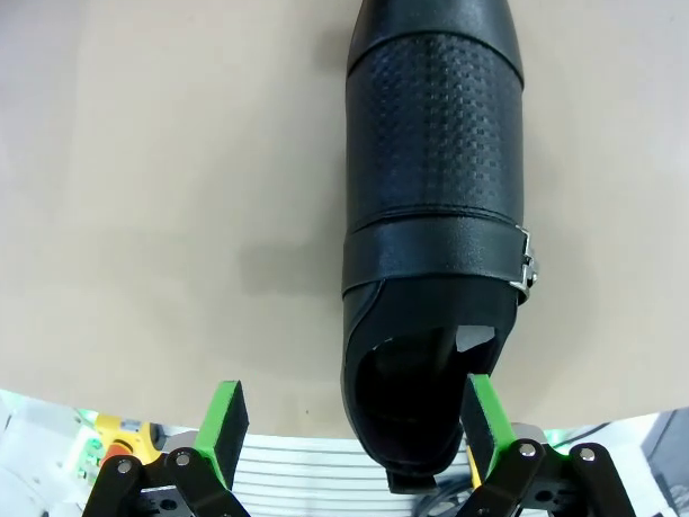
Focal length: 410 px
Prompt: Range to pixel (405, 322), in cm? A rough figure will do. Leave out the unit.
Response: 14

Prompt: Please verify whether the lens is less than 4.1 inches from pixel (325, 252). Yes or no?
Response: No.

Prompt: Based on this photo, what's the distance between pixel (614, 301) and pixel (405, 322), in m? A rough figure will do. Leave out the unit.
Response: 0.20

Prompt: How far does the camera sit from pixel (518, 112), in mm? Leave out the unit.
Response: 159

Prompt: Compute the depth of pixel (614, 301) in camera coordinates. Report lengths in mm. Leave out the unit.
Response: 249

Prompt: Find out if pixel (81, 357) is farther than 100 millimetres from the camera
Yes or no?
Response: Yes.

